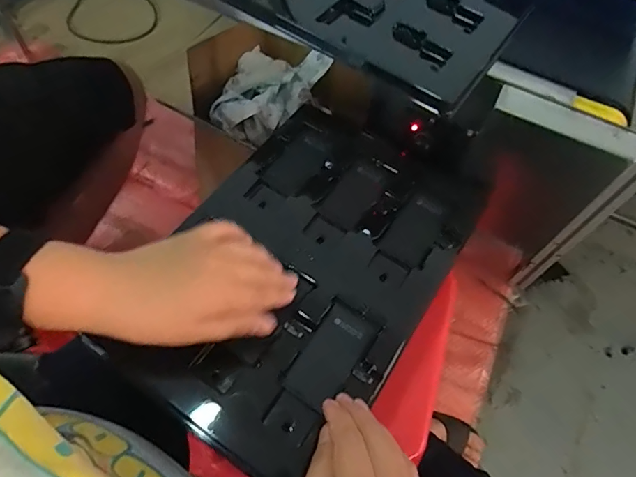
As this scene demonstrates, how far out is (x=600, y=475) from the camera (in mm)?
949

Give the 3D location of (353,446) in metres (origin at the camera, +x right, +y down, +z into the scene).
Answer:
(0.022, 0.127, 0.278)

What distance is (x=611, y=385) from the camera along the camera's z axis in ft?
3.495

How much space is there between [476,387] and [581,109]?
0.788m

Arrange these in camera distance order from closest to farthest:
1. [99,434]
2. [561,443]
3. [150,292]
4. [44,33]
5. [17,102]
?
[150,292], [99,434], [17,102], [561,443], [44,33]

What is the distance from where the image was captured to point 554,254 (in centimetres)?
97.3

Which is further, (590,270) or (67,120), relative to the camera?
(590,270)

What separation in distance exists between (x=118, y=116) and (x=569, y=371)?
112.8 centimetres

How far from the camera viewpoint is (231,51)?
963mm

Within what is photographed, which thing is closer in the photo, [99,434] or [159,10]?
[99,434]

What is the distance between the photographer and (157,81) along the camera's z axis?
5.300 feet

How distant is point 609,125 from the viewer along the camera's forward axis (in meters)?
0.396

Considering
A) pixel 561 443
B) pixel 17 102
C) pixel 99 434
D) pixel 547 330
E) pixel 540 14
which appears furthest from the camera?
pixel 547 330

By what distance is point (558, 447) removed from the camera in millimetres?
1008

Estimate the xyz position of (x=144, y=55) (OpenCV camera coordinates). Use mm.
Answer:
(-602, -635, 1577)

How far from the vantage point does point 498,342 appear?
3.586ft

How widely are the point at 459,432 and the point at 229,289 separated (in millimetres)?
646

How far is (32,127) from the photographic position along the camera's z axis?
2.198 feet

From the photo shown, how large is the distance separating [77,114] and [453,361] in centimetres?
90.2

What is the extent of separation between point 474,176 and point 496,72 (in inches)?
4.01

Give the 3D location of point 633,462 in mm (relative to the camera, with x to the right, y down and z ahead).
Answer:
(664, 472, 956)

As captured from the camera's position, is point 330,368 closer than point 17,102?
Yes

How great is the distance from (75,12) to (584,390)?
195.6cm
